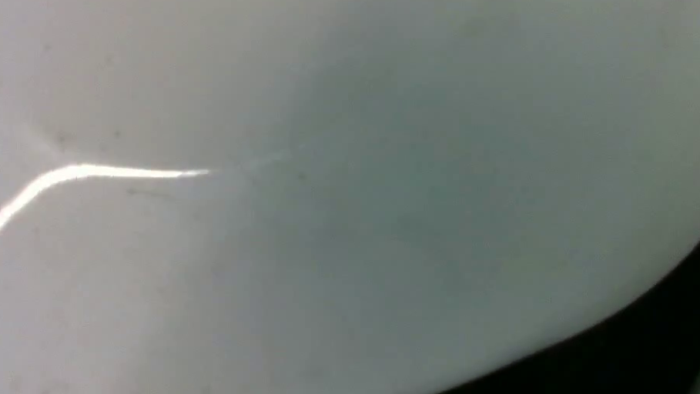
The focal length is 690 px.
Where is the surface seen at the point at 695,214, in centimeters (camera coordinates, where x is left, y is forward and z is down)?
(-5.2, 10.1, 0.3)

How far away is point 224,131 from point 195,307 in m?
0.023

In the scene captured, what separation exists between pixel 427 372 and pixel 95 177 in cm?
5.2

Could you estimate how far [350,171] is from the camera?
9.4 centimetres

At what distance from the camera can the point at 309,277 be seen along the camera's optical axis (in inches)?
3.81

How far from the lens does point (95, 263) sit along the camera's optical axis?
0.092 meters

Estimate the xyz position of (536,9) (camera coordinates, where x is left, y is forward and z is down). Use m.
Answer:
(-0.024, 0.087, -0.024)

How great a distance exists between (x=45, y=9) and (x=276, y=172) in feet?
0.108

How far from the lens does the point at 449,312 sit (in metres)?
0.100

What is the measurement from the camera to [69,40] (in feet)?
0.285

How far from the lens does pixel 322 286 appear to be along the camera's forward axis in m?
0.097

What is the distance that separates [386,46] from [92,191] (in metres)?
0.042

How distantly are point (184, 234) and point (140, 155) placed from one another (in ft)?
0.037

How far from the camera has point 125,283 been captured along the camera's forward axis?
0.301ft

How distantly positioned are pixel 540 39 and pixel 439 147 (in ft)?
0.063

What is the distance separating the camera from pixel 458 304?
3.94 inches

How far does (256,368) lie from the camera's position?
3.70 inches

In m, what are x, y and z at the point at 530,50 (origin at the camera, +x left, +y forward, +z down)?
(-0.023, 0.089, -0.019)
